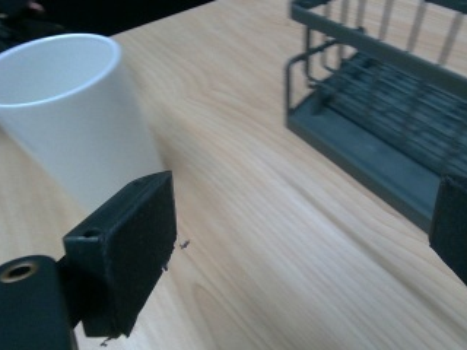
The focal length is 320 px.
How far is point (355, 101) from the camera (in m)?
0.254
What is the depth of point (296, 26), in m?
0.412
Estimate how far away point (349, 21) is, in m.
0.420
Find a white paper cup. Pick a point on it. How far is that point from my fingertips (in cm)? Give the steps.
Where the fingertips would meet: at (296, 193), depth ≈ 11.2 cm
White paper cup: at (57, 107), depth ≈ 14.9 cm
Forward = object depth − fingertip depth = 14.9 − 11.2 = 3.7 cm
Right of the fingertips ≈ -10.9 cm
Down from the fingertips ≈ -3.8 cm
Straight-line distance = √(forward² + right² + down²) = √(3.7² + (-10.9)² + (-3.8)²) = 12.1 cm
